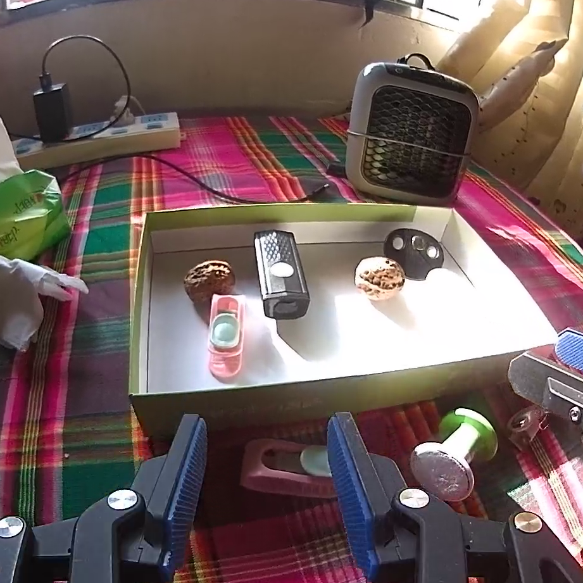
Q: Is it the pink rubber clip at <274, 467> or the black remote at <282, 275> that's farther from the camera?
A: the black remote
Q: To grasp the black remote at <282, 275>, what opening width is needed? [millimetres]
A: 26 millimeters
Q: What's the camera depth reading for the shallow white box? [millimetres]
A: 233 millimeters
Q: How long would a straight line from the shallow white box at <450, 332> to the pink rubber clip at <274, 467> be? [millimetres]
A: 152 millimeters
